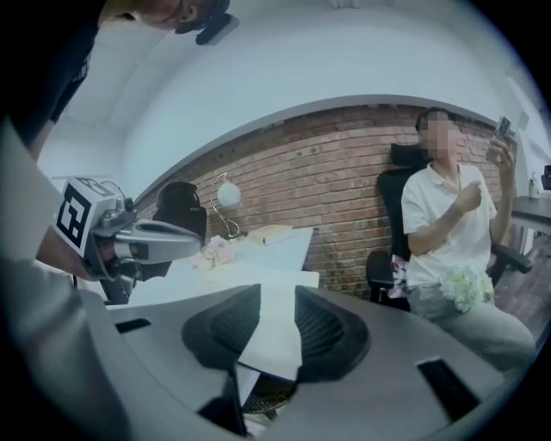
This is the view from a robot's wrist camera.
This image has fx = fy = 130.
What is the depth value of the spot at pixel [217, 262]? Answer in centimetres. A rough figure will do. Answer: 38 centimetres
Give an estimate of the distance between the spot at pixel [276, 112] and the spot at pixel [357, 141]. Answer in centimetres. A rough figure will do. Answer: 49 centimetres
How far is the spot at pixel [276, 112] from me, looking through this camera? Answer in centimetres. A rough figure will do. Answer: 59 centimetres
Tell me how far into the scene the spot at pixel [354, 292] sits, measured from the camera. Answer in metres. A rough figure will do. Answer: 0.74 metres
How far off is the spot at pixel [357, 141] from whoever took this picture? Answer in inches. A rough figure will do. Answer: 24 inches
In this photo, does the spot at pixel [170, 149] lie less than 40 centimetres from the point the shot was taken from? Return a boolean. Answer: False
